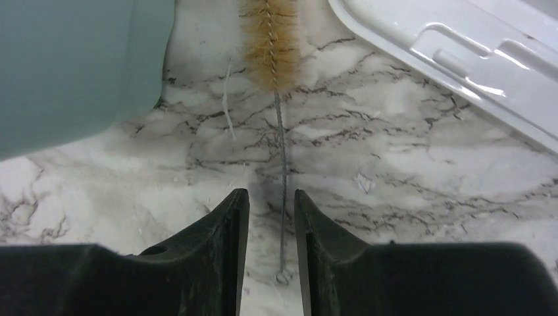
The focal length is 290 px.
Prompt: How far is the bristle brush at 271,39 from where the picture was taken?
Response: 14.0 centimeters

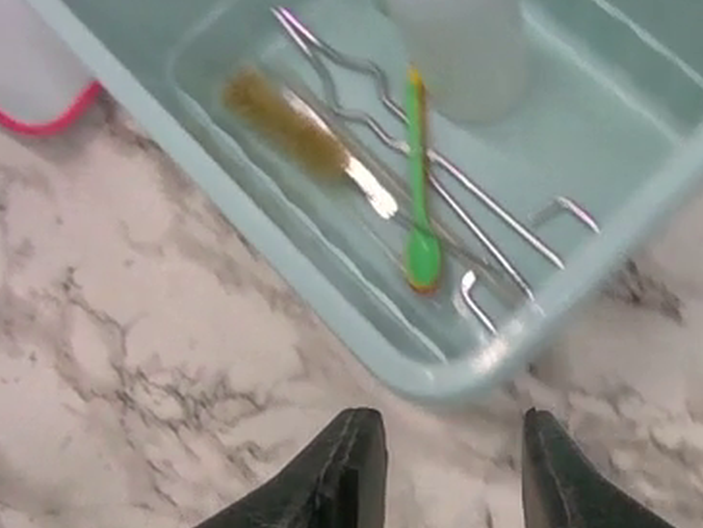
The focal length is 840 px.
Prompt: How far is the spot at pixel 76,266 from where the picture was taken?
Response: 50.3 centimeters

